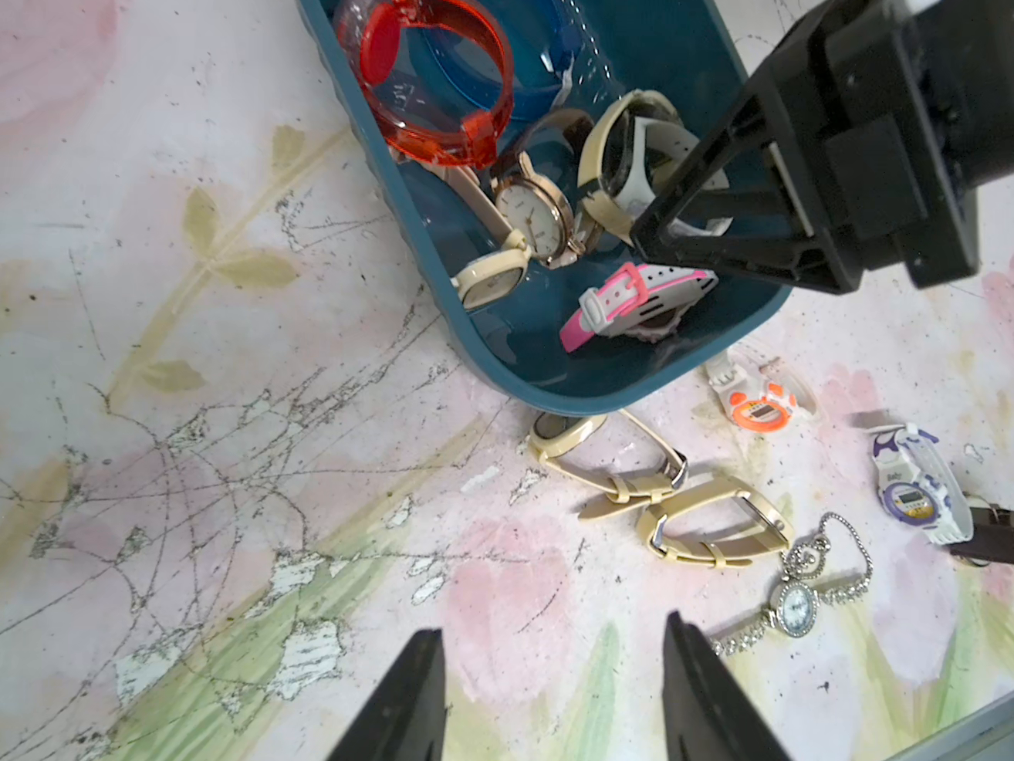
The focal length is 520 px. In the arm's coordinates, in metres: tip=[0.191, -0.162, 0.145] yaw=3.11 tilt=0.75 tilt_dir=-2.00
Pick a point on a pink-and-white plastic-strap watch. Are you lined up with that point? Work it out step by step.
Pink-and-white plastic-strap watch: pixel (651, 290)
Going straight down, the gripper lands at: (448, 559)
Offset right in the picture: about 0.076 m
Offset up in the picture: about 0.105 m
Picture right, in the arm's axes = (cos(yaw), sin(yaw)) = (cos(3.11), sin(3.11)) = (-1.000, 0.032)
Picture up, in the arm's axes = (-sin(yaw), cos(yaw)) = (-0.032, -1.000)
Move = offset right * picture right + offset up * picture up = 0.076 * (-1.000, 0.032) + 0.105 * (-0.032, -1.000) = (-0.079, -0.103) m
Goal = tip + move = (0.191, -0.162) + (-0.079, -0.103) = (0.112, -0.265) m
Length of the move = sqrt((-0.079)^2 + (-0.103)^2) = 0.130 m
Lined up (within 0.02 m)? 0.130 >= 0.02, so no
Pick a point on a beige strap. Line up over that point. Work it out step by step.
Beige strap: pixel (718, 554)
Going straight down, the gripper lands at: (448, 559)
Offset right in the picture: about 0.124 m
Offset up in the picture: about -0.002 m
Picture right, in the arm's axes = (cos(yaw), sin(yaw)) = (cos(3.11), sin(3.11)) = (-1.000, 0.032)
Picture up, in the arm's axes = (-sin(yaw), cos(yaw)) = (-0.032, -1.000)
Move = offset right * picture right + offset up * picture up = 0.124 * (-1.000, 0.032) + (-0.002) * (-0.032, -1.000) = (-0.124, 0.006) m
Goal = tip + move = (0.191, -0.162) + (-0.124, 0.006) = (0.067, -0.156) m
Length of the move = sqrt((-0.124)^2 + 0.006^2) = 0.124 m
Lined up already (within 0.02 m)? 0.124 >= 0.02, so no
